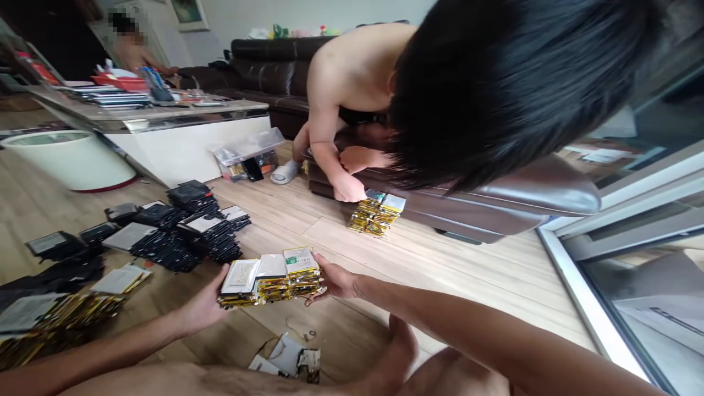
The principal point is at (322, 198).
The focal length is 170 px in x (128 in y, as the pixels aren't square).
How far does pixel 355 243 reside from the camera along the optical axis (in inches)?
24.51

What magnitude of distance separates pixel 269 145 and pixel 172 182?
484 millimetres

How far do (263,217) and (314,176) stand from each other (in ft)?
1.010

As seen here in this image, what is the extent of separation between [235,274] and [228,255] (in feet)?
0.551

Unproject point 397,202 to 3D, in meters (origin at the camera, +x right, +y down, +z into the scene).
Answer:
(0.243, 0.019, 0.559)

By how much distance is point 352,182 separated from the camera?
1.483ft

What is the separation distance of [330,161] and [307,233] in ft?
1.184

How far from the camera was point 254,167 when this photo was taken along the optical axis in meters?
0.910

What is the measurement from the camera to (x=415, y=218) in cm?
70.7

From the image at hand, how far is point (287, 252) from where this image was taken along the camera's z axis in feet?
1.339

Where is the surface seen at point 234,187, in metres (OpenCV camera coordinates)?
(-0.459, -0.074, 0.885)

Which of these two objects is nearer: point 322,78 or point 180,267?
point 322,78

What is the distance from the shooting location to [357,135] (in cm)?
65.8

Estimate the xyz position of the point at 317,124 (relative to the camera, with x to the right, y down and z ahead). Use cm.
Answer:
(-1.7, -27.5, 48.6)

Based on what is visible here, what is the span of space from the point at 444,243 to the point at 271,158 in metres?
0.990

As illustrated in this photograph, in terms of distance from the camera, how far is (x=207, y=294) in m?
0.336

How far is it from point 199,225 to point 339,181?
36.0cm

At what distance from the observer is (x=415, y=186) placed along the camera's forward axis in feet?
0.975

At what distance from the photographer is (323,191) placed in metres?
0.783
